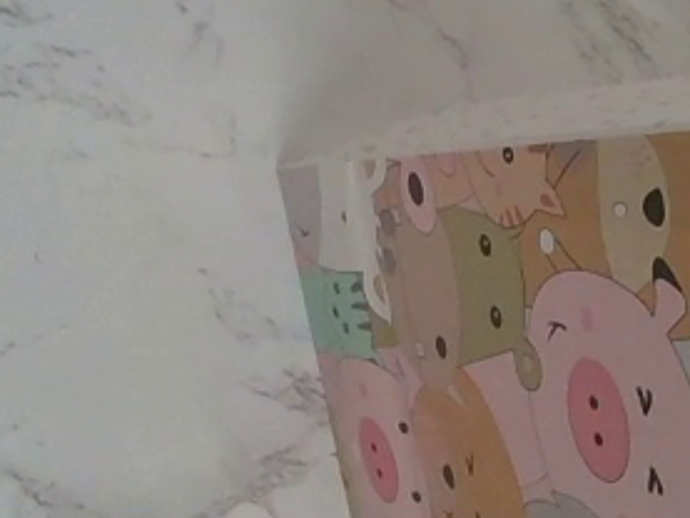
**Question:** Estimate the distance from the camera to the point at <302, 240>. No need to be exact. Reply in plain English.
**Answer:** Roughly 33cm from the viewpoint.

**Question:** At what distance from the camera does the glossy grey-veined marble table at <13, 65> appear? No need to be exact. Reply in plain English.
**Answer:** I'd estimate 30cm.

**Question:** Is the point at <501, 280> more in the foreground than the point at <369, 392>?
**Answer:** yes

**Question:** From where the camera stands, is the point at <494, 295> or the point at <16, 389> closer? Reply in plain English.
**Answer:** It's the point at <494, 295>.

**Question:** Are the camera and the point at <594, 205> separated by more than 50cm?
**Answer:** no

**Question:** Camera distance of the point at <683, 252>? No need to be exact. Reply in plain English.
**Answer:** 17cm.

